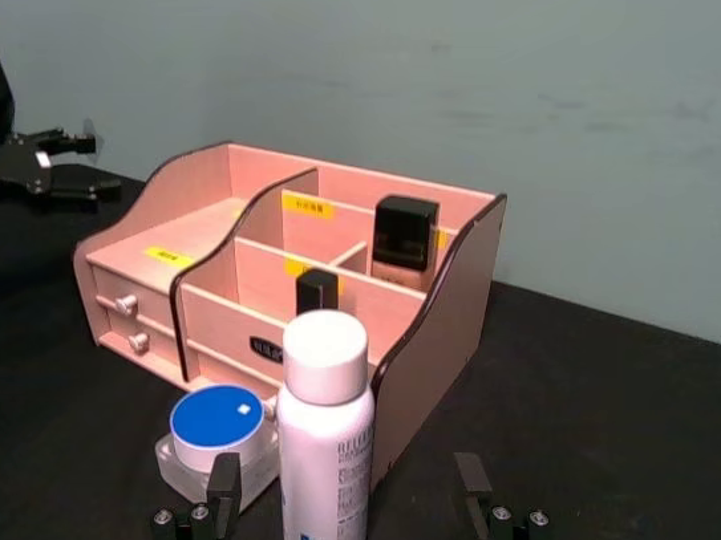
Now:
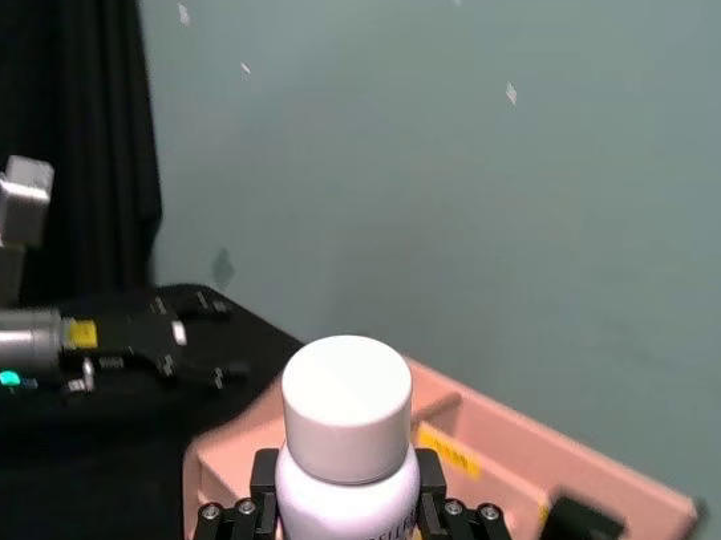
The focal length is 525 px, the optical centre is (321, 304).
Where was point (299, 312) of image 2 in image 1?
hidden
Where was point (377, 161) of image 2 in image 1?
out of view
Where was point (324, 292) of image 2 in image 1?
[194, 136]
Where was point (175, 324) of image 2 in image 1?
[38, 153]
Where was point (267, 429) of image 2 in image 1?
[148, 230]
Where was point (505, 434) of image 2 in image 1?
[355, 188]
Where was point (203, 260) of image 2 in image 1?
hidden
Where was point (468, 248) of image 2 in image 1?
[313, 53]
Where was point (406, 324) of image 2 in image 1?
[274, 145]
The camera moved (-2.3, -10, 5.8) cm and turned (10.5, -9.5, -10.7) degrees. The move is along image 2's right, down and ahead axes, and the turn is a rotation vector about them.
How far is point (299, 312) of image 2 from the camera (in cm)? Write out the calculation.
Match in image 1: hidden, so can't triangulate
Estimated depth ≈ 78.6 cm
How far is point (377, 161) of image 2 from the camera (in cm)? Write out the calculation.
Match in image 1: out of view, so can't triangulate
Estimated depth ≈ 62.2 cm
